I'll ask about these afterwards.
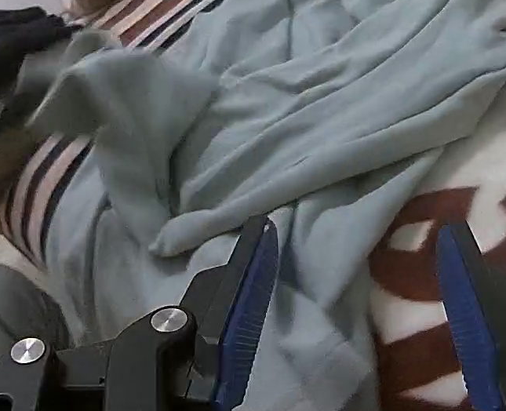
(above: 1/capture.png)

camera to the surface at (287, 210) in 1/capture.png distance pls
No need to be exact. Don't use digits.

Nine inches

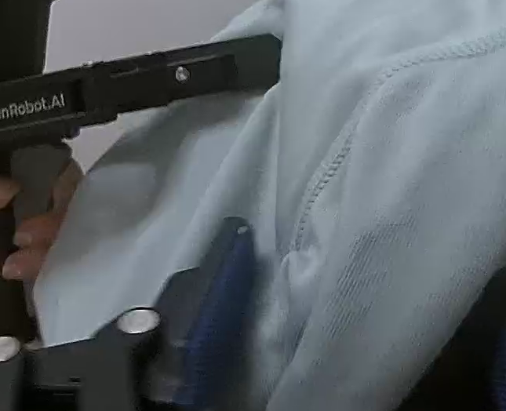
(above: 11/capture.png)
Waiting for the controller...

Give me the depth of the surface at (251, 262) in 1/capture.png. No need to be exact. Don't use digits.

Four inches

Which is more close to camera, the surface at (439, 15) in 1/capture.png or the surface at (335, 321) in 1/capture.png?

The surface at (335, 321) in 1/capture.png

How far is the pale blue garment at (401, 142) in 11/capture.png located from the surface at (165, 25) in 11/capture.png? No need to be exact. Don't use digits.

Seventy-seven inches

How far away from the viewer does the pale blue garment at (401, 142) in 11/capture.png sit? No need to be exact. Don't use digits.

Four inches

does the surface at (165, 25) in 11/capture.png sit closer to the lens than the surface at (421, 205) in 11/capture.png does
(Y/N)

N

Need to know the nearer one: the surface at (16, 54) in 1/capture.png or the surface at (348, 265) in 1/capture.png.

The surface at (348, 265) in 1/capture.png

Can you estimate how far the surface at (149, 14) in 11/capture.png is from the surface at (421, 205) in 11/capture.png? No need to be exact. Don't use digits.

Seventy-eight inches

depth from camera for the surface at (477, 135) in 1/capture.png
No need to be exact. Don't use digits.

Eight inches

